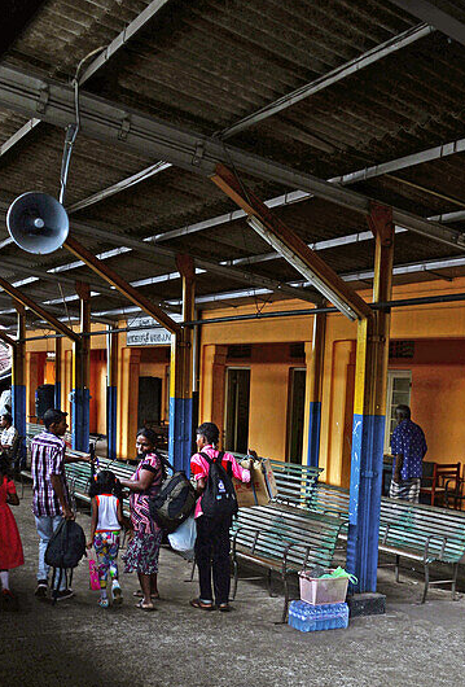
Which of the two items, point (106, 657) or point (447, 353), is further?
point (447, 353)

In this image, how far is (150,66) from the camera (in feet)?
21.4

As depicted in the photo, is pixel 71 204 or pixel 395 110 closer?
pixel 395 110

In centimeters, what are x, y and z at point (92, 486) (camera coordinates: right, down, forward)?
(-142, 147, 717)

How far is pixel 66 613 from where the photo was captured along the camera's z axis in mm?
6812

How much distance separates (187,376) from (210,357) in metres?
4.31

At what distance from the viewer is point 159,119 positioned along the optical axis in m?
7.33

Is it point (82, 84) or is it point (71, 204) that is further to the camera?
point (71, 204)

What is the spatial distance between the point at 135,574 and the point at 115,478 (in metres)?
1.99

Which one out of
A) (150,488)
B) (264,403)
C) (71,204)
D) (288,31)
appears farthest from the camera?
(264,403)

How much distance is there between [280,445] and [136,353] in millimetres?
6624

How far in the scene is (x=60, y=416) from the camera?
7201 mm

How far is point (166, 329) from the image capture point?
43.3 ft

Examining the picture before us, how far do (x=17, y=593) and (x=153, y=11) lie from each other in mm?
5647

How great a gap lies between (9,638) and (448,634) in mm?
4263

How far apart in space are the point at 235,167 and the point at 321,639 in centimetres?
489

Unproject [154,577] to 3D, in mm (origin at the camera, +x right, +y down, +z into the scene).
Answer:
(-831, 2472, 7254)

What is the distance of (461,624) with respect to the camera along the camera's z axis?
23.5 feet

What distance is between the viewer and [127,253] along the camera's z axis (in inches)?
551

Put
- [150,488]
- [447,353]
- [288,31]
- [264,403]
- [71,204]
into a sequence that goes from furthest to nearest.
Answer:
[264,403] → [447,353] → [71,204] → [150,488] → [288,31]

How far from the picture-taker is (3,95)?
685cm

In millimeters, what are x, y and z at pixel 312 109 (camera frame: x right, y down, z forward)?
(714, -1969, 6544)

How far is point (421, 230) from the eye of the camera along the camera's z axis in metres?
8.36
